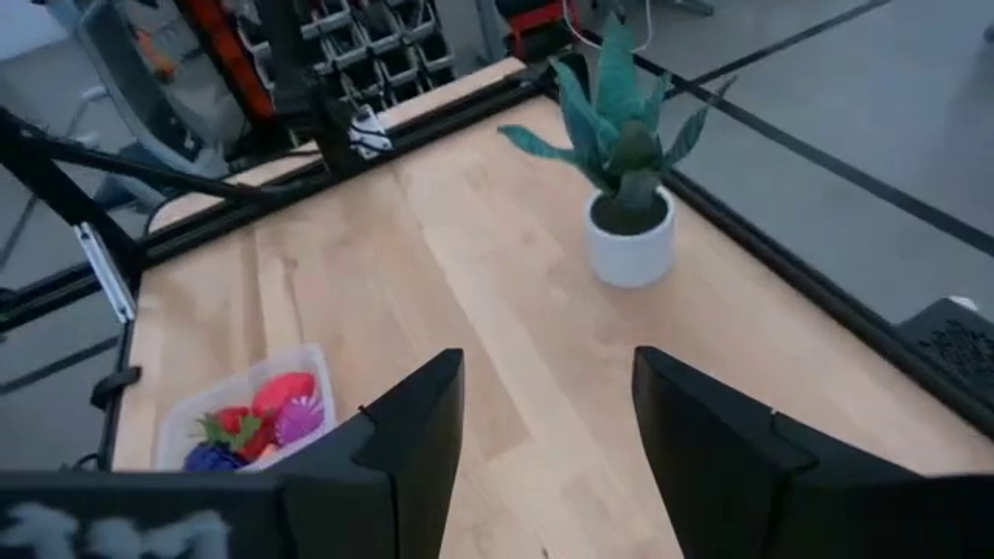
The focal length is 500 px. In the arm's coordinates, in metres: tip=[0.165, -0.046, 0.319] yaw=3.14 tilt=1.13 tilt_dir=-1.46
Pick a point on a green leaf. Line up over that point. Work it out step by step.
Green leaf: at (688, 137)
Where the gripper would land: below the picture
Error right in the picture ≈ 0.120 m
Error up in the picture ≈ 0.335 m
Picture right, in the arm's axes = (cos(yaw), sin(yaw)) = (cos(3.14), sin(3.14)) = (-1.000, 0.002)
Picture up, in the arm's axes = (-sin(yaw), cos(yaw)) = (-0.002, -1.000)
Move = error right × picture right + error up × picture up = 0.120 × (-1.000, 0.002) + 0.335 × (-0.002, -1.000) = (-0.121, -0.335) m
New position = tip + move = (0.165, -0.046) + (-0.121, -0.335) = (0.044, -0.381) m
Length of the move = √((-0.121)² + (-0.335)²) = 0.356 m
Lined up already (within 0.02 m)? 0.356 ≥ 0.02, so no
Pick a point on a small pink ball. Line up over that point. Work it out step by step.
Small pink ball: at (302, 412)
Where the gripper would land: below the picture
Error right in the picture ≈ -0.270 m
Error up in the picture ≈ 0.173 m
Picture right, in the arm's axes = (cos(yaw), sin(yaw)) = (cos(3.14), sin(3.14)) = (-1.000, 0.002)
Picture up, in the arm's axes = (-sin(yaw), cos(yaw)) = (-0.002, -1.000)
Move = error right × picture right + error up × picture up = -0.270 × (-1.000, 0.002) + 0.173 × (-0.002, -1.000) = (0.270, -0.174) m
New position = tip + move = (0.165, -0.046) + (0.270, -0.174) = (0.435, -0.220) m
Length of the move = √(0.270² + (-0.174)²) = 0.321 m
Lined up already (within 0.02 m)? 0.321 ≥ 0.02, so no
